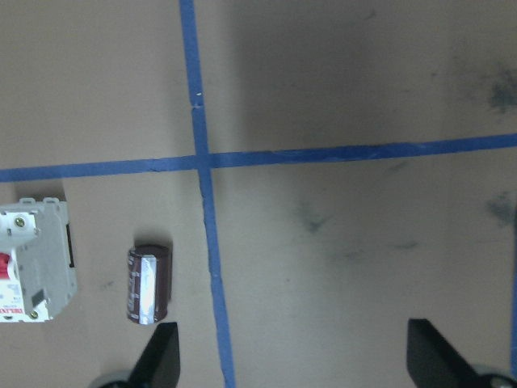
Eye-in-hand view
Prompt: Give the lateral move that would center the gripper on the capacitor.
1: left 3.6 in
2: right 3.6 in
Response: 1

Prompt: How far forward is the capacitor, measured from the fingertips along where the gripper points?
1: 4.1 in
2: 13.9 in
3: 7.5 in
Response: 1

